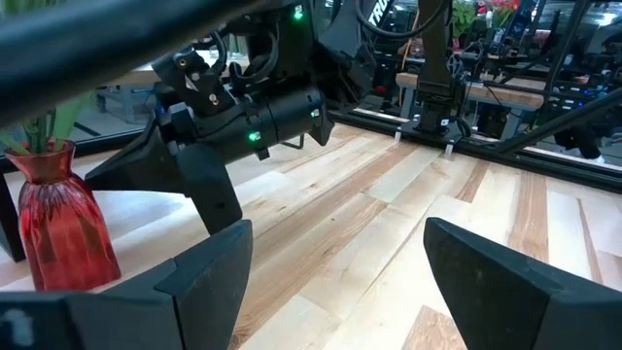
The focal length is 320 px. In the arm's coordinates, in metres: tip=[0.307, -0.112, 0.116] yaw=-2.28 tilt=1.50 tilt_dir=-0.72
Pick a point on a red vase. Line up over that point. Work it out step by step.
Red vase: at (65, 239)
Spot straight below the gripper: below the picture
Error right in the picture ≈ -0.178 m
Error up in the picture ≈ 0.097 m
Picture right, in the arm's axes = (cos(yaw), sin(yaw)) = (cos(-2.28), sin(-2.28)) = (-0.651, -0.759)
Picture up, in the arm's axes = (-sin(yaw), cos(yaw)) = (0.759, -0.651)
Move = error right × picture right + error up × picture up = -0.178 × (-0.651, -0.759) + 0.097 × (0.759, -0.651) = (0.190, 0.072) m
Goal = tip + move = (0.307, -0.112) + (0.190, 0.072) = (0.497, -0.040) m
Distance to move = √(0.190² + 0.072²) = 0.203 m
Lined up before the move (within 0.02 m)? 0.203 ≥ 0.02, so no
